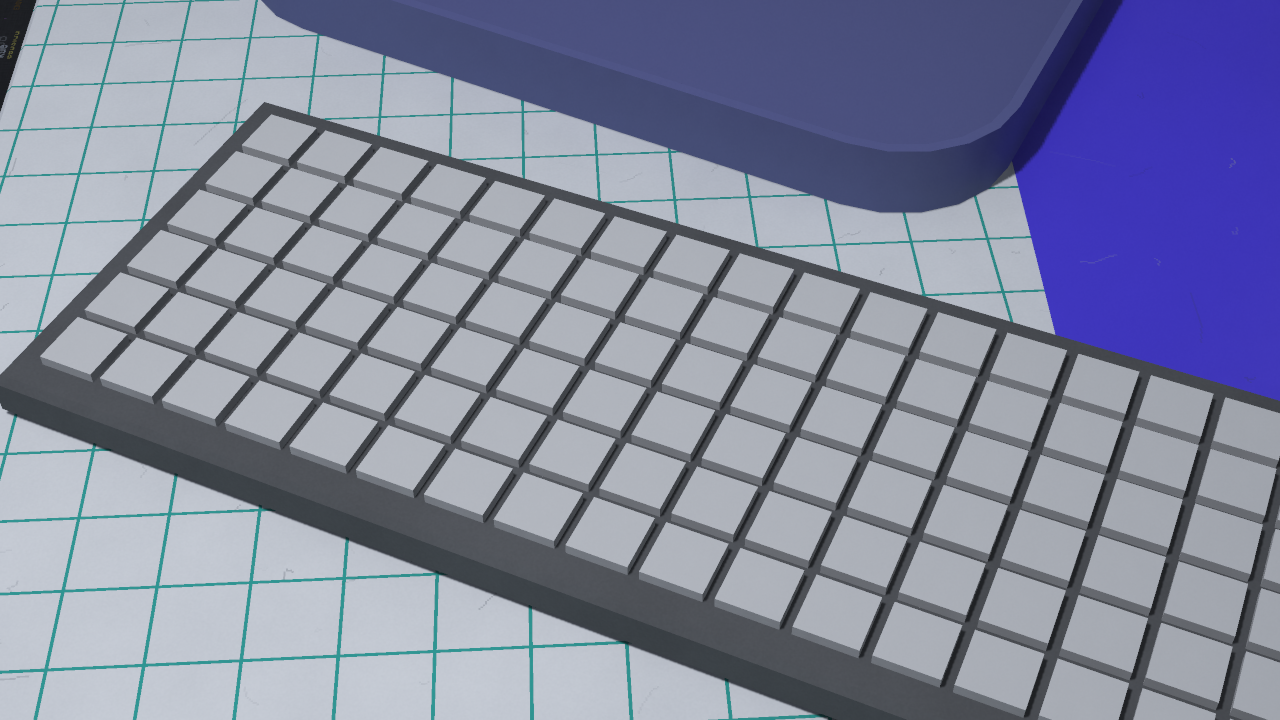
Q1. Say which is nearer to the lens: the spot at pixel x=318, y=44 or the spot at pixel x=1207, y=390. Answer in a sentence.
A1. Depth-wise, of the spot at pixel x=318, y=44 and the spot at pixel x=1207, y=390, the nearer is the spot at pixel x=1207, y=390.

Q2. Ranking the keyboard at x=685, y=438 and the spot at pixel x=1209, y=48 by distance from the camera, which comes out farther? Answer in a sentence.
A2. Of the keyboard at x=685, y=438 and the spot at pixel x=1209, y=48, the one farther from the camera is the spot at pixel x=1209, y=48.

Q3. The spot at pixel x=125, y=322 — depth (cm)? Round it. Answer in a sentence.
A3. The scene depth at the spot at pixel x=125, y=322 is 46 centimetres.

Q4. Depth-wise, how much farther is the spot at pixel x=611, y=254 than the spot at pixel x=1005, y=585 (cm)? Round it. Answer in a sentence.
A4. Seen from the camera, the spot at pixel x=611, y=254 lies further off than the spot at pixel x=1005, y=585 by about 8 centimetres.

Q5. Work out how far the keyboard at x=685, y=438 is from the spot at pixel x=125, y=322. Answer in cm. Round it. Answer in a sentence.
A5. The real-world distance between the keyboard at x=685, y=438 and the spot at pixel x=125, y=322 is approximately 15 centimetres.

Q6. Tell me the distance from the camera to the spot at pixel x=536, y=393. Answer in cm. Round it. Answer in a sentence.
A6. Looking through the camera, the spot at pixel x=536, y=393 is about 44 centimetres away.

